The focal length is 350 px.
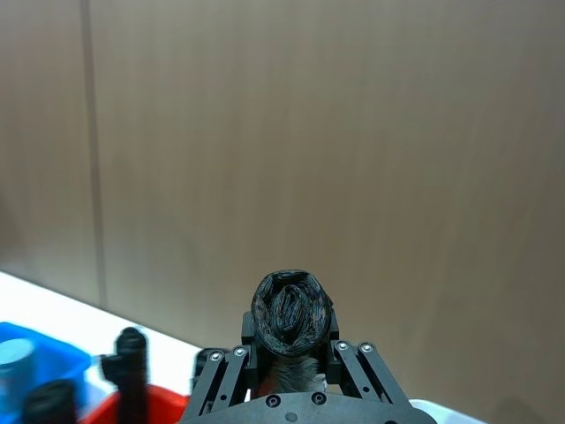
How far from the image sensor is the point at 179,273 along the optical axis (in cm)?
57.8

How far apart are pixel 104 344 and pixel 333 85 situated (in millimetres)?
549

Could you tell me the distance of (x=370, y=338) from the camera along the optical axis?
479mm

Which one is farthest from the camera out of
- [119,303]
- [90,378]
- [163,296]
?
[119,303]

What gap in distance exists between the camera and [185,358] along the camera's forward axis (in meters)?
0.577

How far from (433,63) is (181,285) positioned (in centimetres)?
48.5

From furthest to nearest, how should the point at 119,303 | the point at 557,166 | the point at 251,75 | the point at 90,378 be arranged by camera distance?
the point at 119,303 > the point at 90,378 > the point at 251,75 > the point at 557,166

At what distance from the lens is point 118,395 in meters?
0.375

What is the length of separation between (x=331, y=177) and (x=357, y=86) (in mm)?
113

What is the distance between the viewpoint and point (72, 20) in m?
0.529

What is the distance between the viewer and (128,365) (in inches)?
14.32

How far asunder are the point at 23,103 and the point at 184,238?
38.1cm

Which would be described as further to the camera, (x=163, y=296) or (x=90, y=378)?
(x=163, y=296)

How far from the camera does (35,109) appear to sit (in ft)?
1.968

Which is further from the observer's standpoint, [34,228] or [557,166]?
[34,228]

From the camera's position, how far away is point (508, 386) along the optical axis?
42.4 centimetres

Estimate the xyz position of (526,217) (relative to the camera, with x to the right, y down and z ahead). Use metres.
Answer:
(0.266, 0.006, 0.373)

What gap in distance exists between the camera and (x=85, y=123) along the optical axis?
0.571 meters

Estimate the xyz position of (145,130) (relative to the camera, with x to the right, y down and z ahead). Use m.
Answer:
(-0.209, -0.127, 0.534)

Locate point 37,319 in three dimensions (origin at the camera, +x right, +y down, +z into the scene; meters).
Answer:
(-0.442, 0.194, 0.626)

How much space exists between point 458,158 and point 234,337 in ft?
1.387

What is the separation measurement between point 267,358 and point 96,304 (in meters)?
0.656
